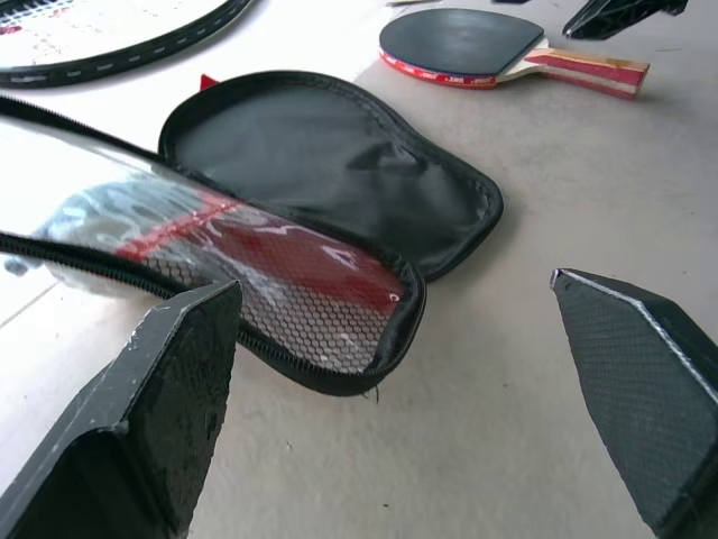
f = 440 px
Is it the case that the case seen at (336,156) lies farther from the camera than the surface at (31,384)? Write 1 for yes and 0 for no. 1
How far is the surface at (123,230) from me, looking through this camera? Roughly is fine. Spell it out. Eighteen centimetres
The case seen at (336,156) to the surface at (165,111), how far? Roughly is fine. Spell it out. Sixteen centimetres
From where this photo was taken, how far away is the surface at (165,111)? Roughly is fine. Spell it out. Thirty-six centimetres
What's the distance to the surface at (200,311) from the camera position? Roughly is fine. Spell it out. Eight centimetres
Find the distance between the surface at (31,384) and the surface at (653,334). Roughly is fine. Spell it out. Twenty-four centimetres
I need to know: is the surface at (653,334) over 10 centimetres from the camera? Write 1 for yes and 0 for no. 0
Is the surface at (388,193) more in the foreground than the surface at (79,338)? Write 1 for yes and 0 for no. 0
